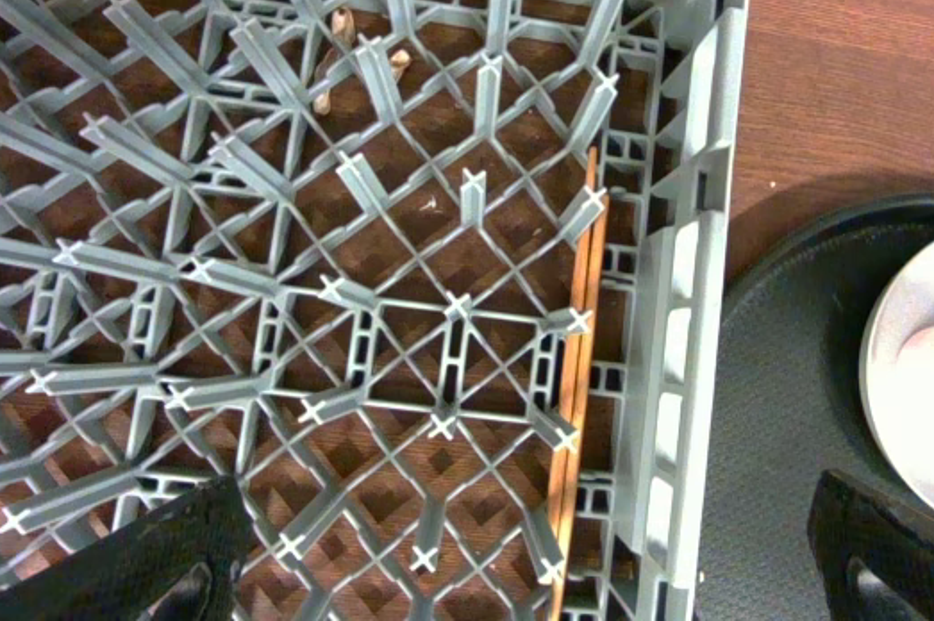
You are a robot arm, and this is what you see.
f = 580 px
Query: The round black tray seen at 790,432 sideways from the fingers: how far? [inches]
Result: 6.2 to the right
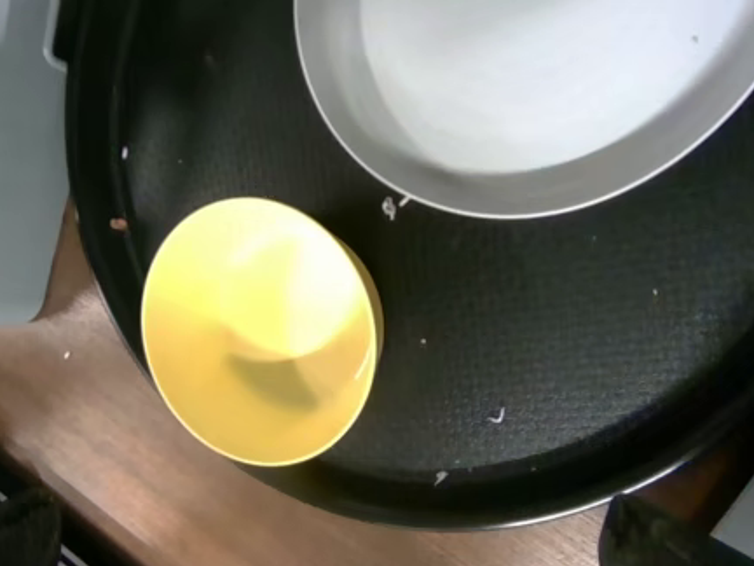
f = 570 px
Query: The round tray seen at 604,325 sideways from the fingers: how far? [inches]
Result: 4.6 to the right
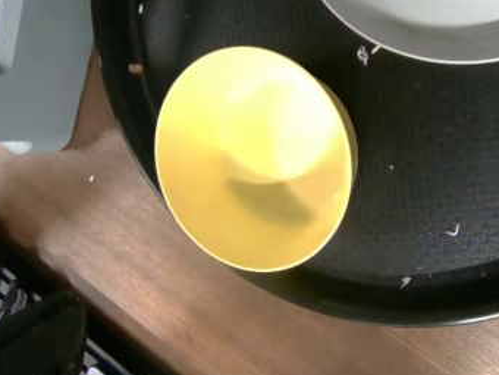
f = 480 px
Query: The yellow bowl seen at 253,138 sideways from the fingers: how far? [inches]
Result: 1.4 to the left
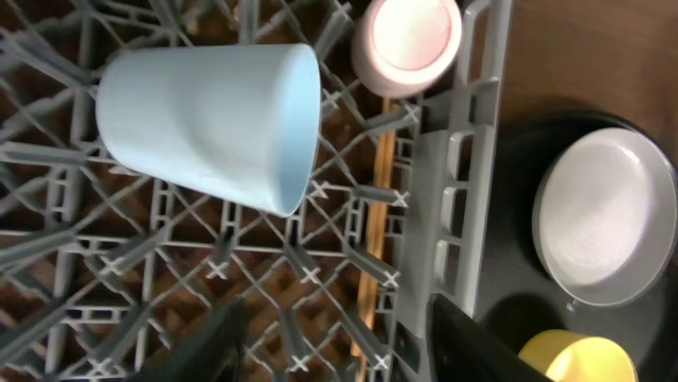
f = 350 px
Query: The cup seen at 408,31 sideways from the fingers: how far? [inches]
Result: 1.6 to the right
